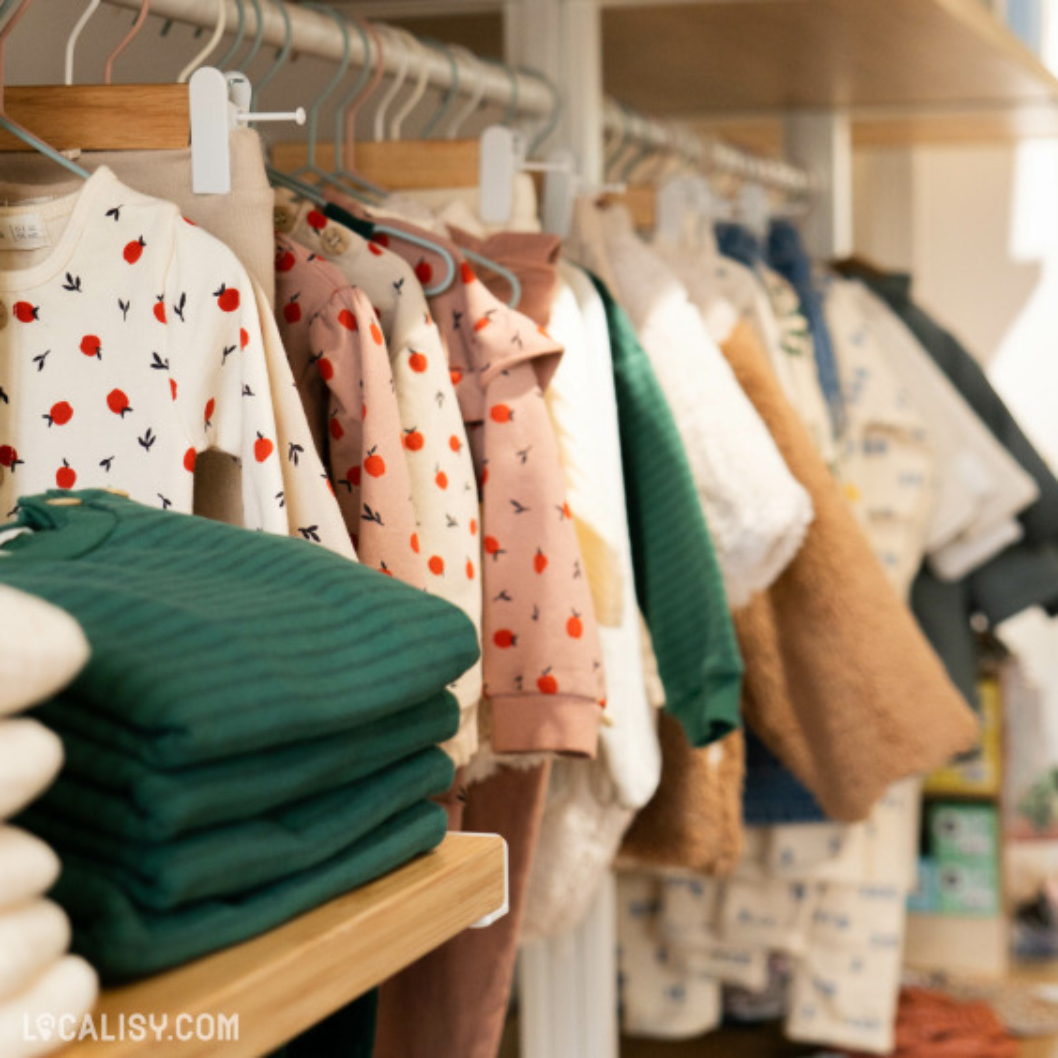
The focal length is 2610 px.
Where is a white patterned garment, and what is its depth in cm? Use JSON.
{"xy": [880, 441], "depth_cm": 187.6}
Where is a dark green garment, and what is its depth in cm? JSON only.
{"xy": [672, 550], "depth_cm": 145.1}
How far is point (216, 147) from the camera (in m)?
1.186
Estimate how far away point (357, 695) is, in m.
0.927
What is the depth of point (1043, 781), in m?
2.392
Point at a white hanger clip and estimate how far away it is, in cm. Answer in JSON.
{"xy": [220, 122], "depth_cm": 118.4}
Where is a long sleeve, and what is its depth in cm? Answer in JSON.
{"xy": [711, 424], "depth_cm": 151.9}
